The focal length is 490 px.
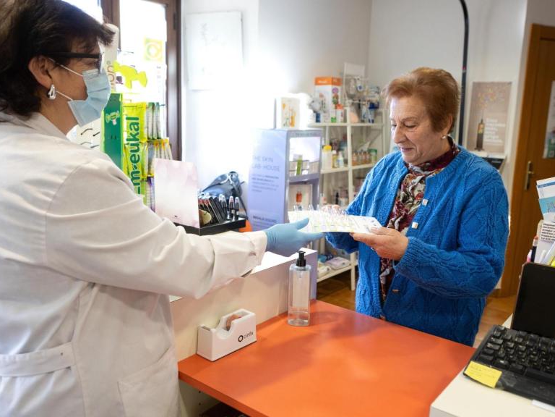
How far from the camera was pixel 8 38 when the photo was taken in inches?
35.6

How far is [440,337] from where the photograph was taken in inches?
57.8

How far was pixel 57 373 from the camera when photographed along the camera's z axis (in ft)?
3.09

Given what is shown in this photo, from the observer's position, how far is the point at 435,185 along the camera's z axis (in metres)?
1.48

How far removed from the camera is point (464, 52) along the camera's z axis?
12.3 feet

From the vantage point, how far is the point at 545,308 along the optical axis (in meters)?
1.01

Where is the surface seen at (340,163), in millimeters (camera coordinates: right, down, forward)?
(519, -374, 4038)

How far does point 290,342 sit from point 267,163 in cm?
219

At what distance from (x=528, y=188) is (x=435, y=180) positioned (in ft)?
9.33

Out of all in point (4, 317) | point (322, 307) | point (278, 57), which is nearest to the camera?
point (4, 317)

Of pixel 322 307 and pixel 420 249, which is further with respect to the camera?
pixel 322 307

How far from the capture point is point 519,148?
3.75m

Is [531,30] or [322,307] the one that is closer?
[322,307]

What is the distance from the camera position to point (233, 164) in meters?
3.63

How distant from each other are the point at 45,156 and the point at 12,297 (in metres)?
0.26

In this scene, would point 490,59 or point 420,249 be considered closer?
point 420,249

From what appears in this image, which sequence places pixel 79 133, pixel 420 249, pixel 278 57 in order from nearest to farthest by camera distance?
pixel 420 249
pixel 79 133
pixel 278 57

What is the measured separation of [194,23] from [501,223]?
286 cm

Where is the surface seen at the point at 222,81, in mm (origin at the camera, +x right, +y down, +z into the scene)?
(-389, -900, 3514)

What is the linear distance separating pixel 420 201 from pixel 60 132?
1.04 m

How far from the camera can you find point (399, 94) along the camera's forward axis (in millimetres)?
1535

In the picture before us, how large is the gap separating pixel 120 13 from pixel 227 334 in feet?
9.01

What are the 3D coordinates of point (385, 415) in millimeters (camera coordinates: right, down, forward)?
(217, 415, 974)
